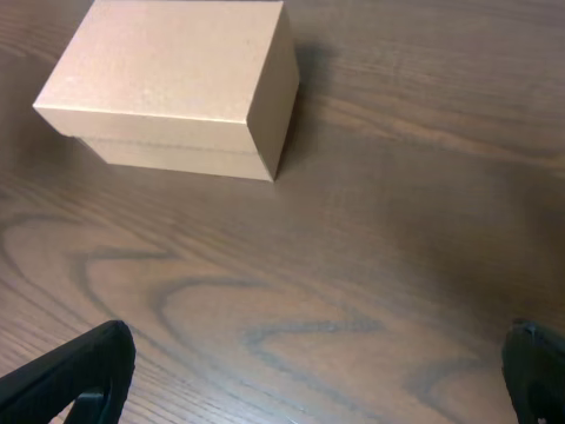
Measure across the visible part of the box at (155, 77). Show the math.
Real size ≈ 21.6 cm
Edge pixels: (55, 67), (295, 93)
Size in pixels = √((295 − 55)² + (93 − 67)²) = 241 px
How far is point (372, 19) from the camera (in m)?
0.452
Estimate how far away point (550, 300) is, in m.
0.303
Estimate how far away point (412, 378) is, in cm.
29.3
